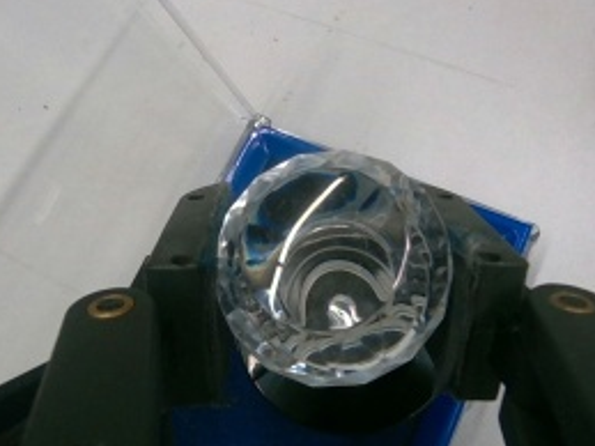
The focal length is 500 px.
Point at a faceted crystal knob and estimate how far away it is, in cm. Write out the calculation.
Pixel: (329, 237)
Opposite edges: (334, 152), (334, 385)
Size in pixels = 385 - 152 = 233 px
True size ≈ 4.4 cm
Depth = focal length × true size / size in pixels = 500 × 4.4 / 233 = 9.4 cm
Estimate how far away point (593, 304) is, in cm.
7.7
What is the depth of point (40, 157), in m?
0.17
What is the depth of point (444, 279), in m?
0.09
